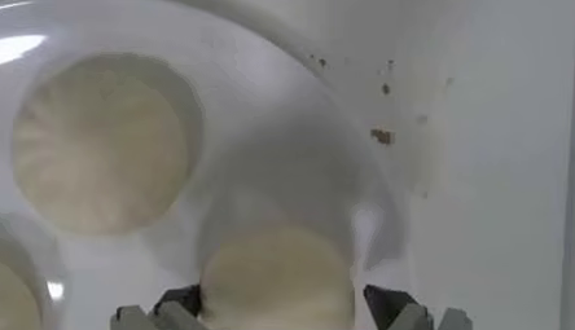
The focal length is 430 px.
**Is it pixel (448,34) or pixel (275,221) that's closer to the camera? Use a full sentence.**
Looking at pixel (448,34) and pixel (275,221), what sits nearer the lens is pixel (275,221).

**i need the depth for pixel (558,317)
A rough figure will do. Use a full sentence.**
The range from the camera to pixel (558,317) is 0.30 metres.

**Looking at this photo, what's the depth of pixel (345,84)? A rough figure will do. Use a full sentence.**
In camera coordinates, pixel (345,84) has a depth of 0.26 metres.

**Determine whether pixel (554,152) is positioned farther from the camera than pixel (20,62).**
Yes

**From the camera, how far is pixel (178,61)? A rough figure will do. Use a full sentence.**
In this image, the depth of pixel (178,61) is roughly 0.22 metres.

**Please give distance of pixel (558,317) from pixel (20,62). A rough figure will do. Use a full sentence.**
A straight line from pixel (558,317) to pixel (20,62) would be 0.37 metres long.

